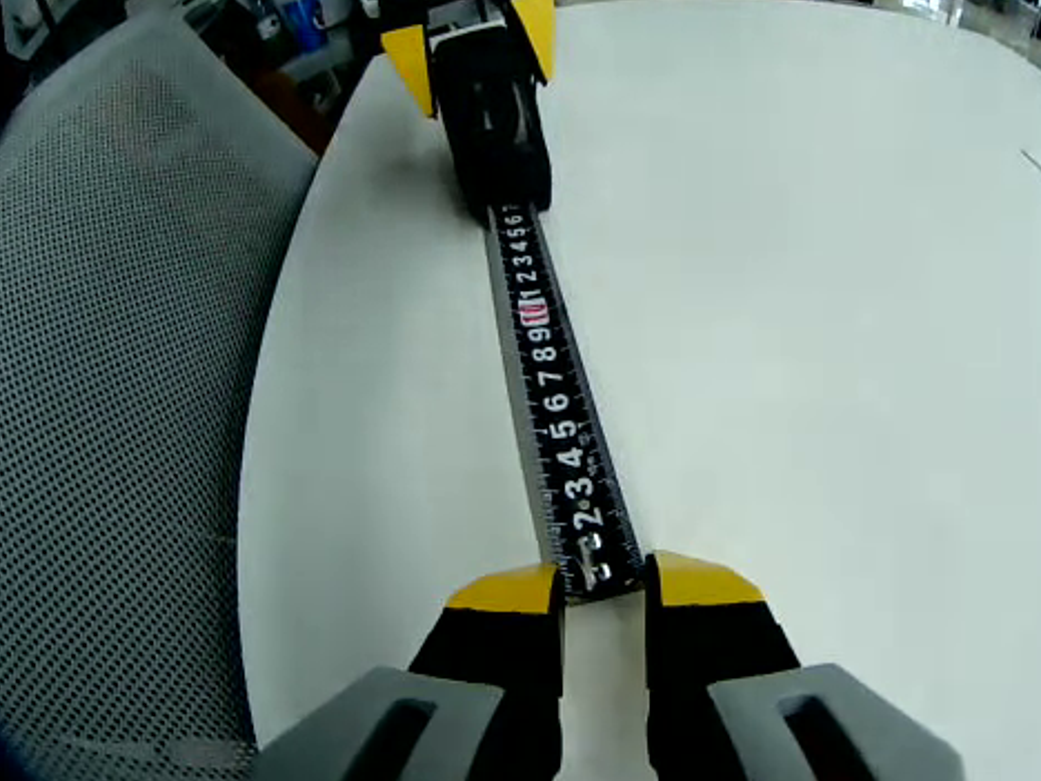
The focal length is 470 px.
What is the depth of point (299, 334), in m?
0.195
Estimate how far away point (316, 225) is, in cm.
24.7
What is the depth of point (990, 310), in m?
0.172
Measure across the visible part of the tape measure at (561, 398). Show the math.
Actual size: about 2.5 cm
Edge pixels: (515, 413), (588, 391)
Apparent size = sqrt((588 - 515)^2 + (413 - 391)^2) = 76 px
